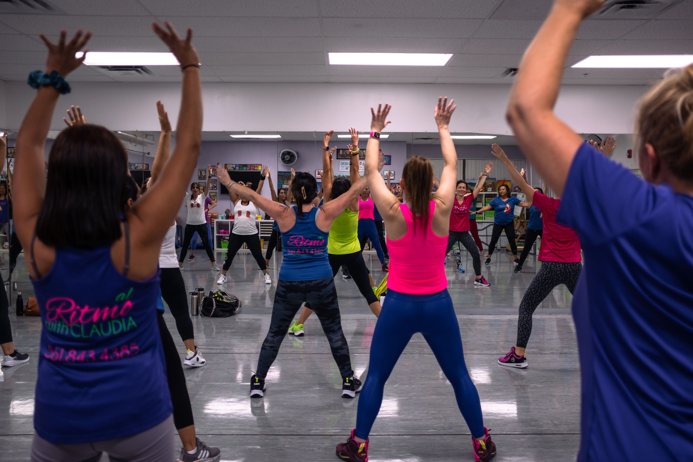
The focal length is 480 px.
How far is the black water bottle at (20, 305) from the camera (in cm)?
607.0
